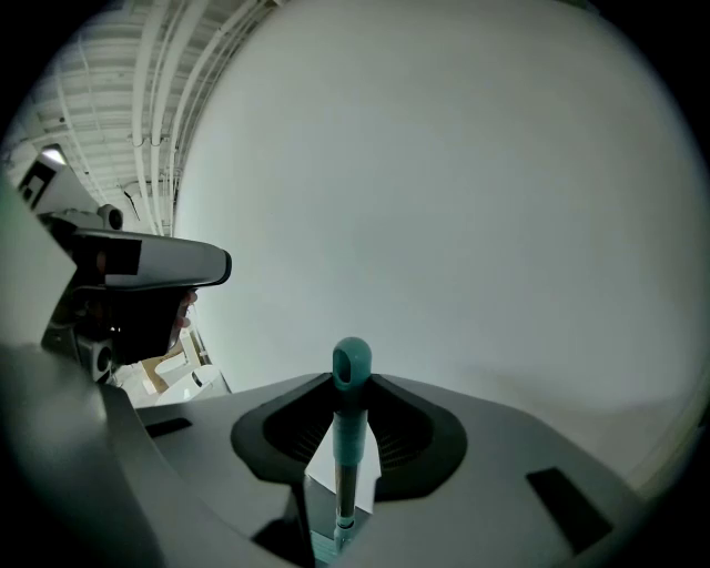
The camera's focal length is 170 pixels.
Say the depth of the spot at (217, 348).
79.7 centimeters
Would you say the spot at (383, 325) or the spot at (285, 256) is farther from the camera?
the spot at (285, 256)
which one closer to camera, the spot at (453, 359) or the spot at (323, 328)?
the spot at (453, 359)
